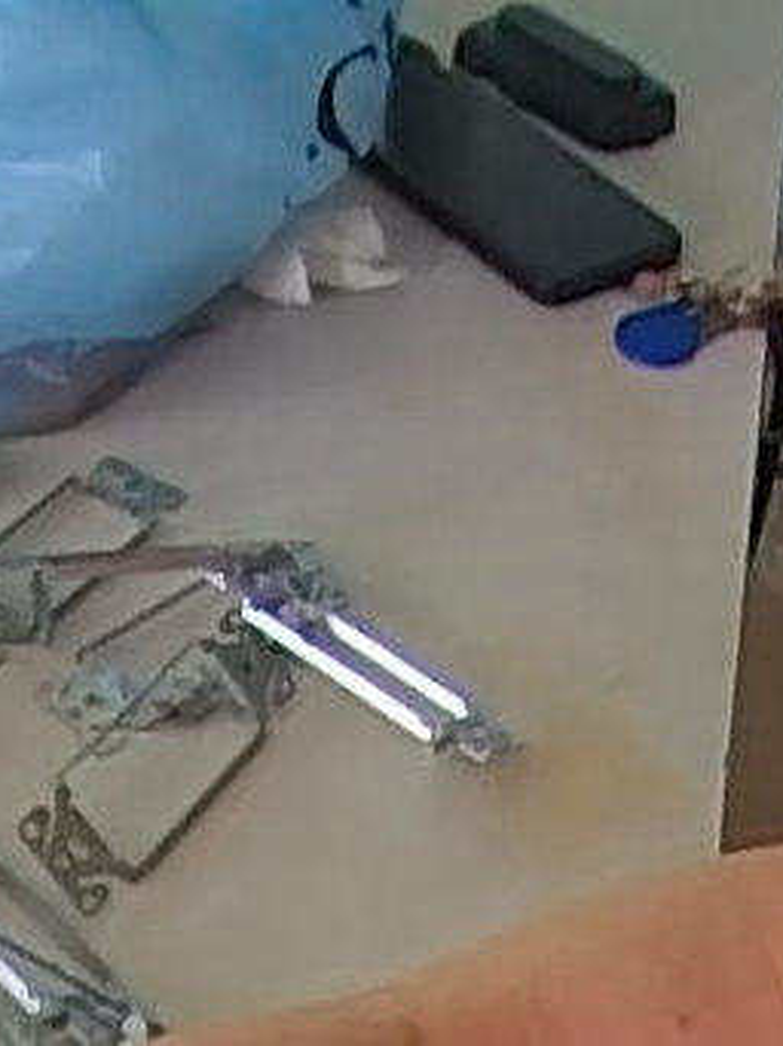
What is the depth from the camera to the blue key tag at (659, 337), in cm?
73.8
